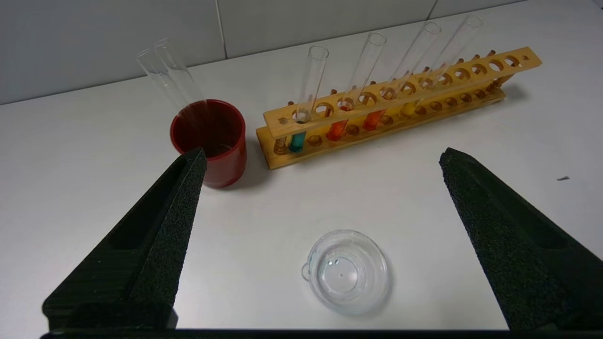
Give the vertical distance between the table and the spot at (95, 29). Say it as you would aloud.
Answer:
nine centimetres
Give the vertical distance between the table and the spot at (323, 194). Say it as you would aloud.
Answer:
zero centimetres
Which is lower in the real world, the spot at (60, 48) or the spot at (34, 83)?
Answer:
the spot at (34, 83)
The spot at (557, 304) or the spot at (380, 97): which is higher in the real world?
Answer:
the spot at (557, 304)
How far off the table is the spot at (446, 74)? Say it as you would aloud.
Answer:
eight centimetres
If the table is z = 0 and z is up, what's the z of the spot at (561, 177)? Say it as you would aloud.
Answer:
zero centimetres
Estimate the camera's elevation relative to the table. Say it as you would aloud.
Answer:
thirty-eight centimetres
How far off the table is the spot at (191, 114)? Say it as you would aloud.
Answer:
eight centimetres
